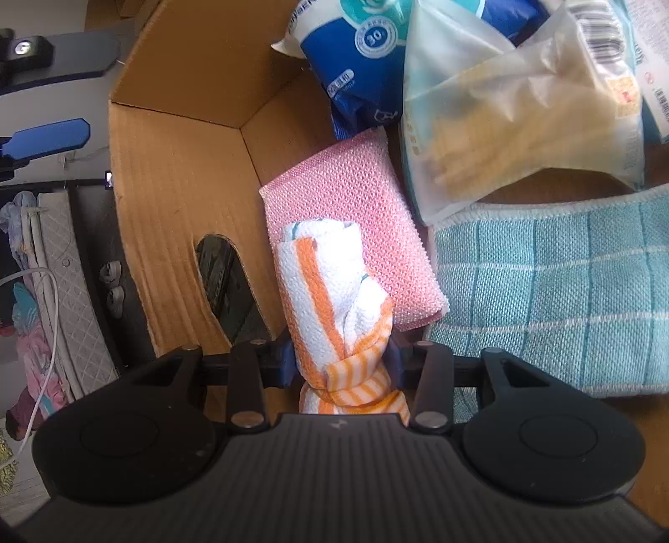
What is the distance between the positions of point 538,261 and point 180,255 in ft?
0.608

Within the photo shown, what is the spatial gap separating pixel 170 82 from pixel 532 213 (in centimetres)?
21.5

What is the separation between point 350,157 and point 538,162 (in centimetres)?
10.0

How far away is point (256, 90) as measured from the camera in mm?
191

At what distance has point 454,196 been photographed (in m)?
0.144

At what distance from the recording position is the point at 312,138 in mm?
202

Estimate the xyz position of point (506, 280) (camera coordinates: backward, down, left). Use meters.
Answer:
(-0.133, 0.010, -0.079)

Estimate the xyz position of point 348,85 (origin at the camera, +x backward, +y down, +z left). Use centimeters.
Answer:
(-13.6, -8.5, -0.5)

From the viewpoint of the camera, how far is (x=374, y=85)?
0.133m

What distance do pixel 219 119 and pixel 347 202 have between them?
123 mm

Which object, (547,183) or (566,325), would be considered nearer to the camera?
(566,325)

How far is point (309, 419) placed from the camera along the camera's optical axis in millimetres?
58

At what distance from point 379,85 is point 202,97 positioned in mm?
119

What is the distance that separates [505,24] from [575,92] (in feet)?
0.156

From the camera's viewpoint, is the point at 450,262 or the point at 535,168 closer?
the point at 535,168

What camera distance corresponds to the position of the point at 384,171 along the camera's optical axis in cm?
16.1

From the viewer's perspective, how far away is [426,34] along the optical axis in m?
0.102

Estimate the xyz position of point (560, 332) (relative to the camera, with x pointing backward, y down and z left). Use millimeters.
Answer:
(-106, 31, -95)

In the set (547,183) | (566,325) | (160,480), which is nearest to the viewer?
(160,480)

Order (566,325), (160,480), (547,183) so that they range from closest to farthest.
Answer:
(160,480)
(566,325)
(547,183)

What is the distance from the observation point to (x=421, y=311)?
153 millimetres

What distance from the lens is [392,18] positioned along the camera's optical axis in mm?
109

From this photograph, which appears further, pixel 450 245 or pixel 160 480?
pixel 450 245
